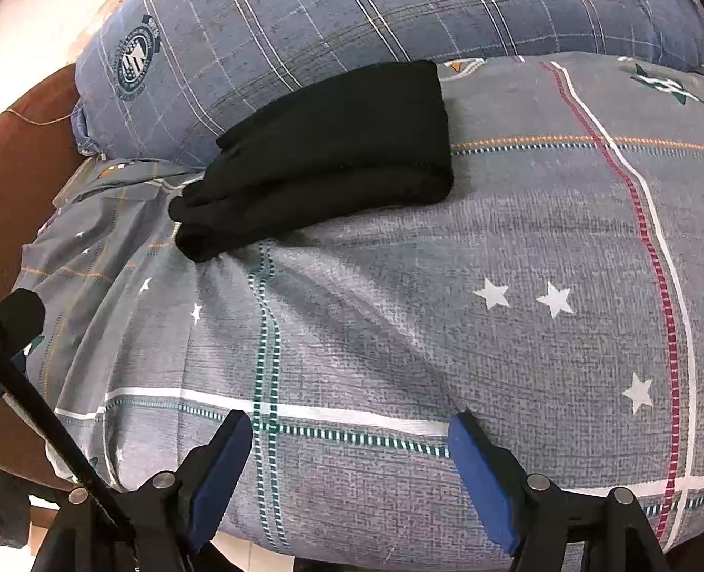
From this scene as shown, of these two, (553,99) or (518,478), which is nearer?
(518,478)

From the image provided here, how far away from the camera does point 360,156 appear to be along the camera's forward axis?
0.542 feet

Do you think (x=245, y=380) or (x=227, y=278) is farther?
(x=227, y=278)

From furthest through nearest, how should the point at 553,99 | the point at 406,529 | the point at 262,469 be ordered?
the point at 553,99, the point at 262,469, the point at 406,529

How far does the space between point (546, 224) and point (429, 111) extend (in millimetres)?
97

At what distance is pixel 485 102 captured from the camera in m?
0.227

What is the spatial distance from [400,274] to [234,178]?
5.05 inches

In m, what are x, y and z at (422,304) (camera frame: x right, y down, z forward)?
(0.033, 0.008, 0.149)

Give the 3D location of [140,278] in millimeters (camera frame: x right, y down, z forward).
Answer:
(-258, -17, 334)

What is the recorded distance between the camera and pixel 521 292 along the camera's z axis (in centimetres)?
13.4

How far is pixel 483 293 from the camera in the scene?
0.141m

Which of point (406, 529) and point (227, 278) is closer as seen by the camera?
point (406, 529)

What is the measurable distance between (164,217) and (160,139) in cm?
18.4

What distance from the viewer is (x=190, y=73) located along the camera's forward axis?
0.409 m

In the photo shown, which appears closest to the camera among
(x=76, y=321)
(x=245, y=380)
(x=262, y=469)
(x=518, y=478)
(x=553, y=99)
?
(x=518, y=478)

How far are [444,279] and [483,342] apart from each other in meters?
0.038

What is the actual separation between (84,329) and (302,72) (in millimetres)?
477

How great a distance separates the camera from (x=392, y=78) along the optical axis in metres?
0.202

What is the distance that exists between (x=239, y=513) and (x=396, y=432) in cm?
11.1

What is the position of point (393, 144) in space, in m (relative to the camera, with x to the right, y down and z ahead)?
(0.022, -0.077, 0.163)

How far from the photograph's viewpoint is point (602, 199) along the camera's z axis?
134mm

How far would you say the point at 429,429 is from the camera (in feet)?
0.399

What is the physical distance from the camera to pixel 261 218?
0.645 ft
